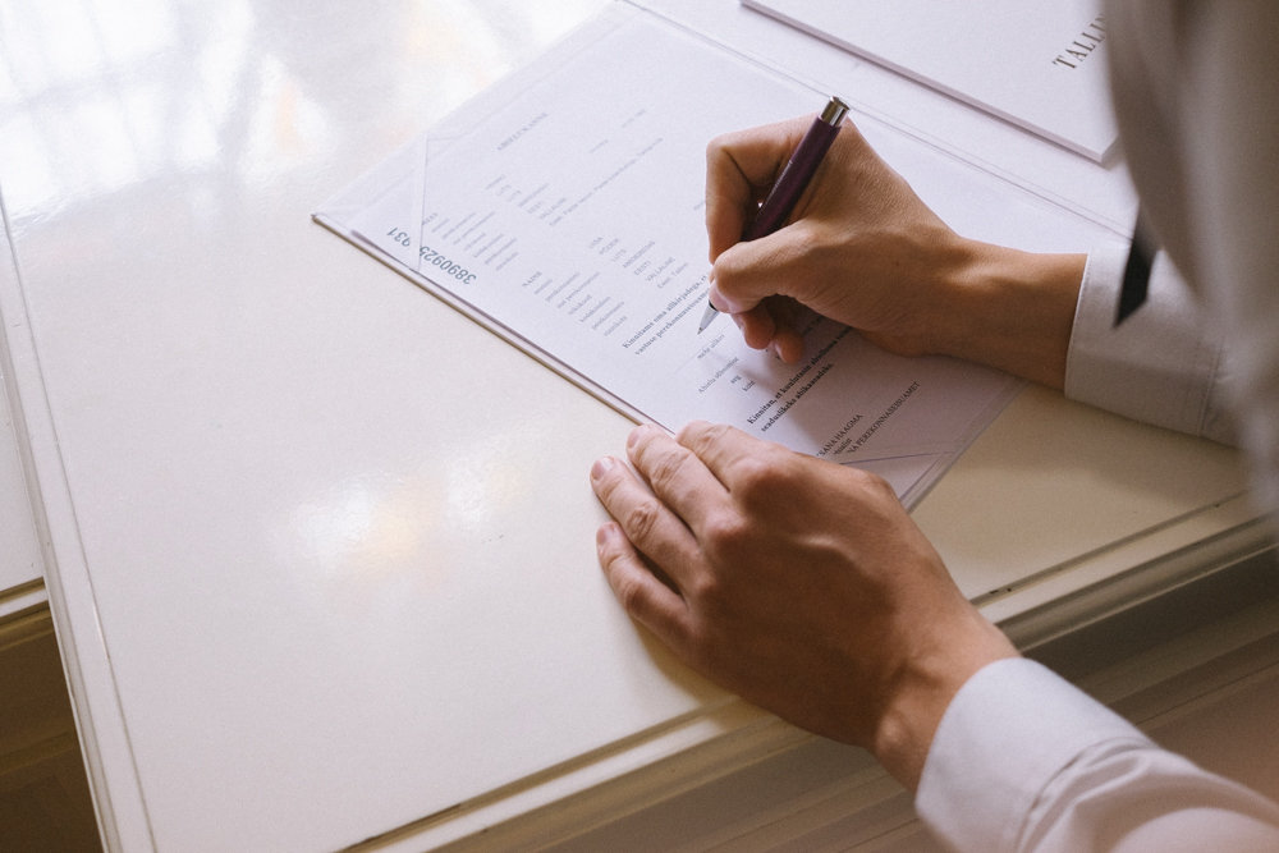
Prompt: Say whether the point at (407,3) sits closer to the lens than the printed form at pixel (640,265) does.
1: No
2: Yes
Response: 1

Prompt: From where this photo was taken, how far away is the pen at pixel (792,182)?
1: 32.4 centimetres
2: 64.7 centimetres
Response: 2

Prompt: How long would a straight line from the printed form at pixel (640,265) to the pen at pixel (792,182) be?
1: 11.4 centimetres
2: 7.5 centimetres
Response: 2

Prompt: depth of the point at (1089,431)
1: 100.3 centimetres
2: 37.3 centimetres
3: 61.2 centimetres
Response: 3

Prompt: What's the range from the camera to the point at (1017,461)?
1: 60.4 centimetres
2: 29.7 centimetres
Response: 1

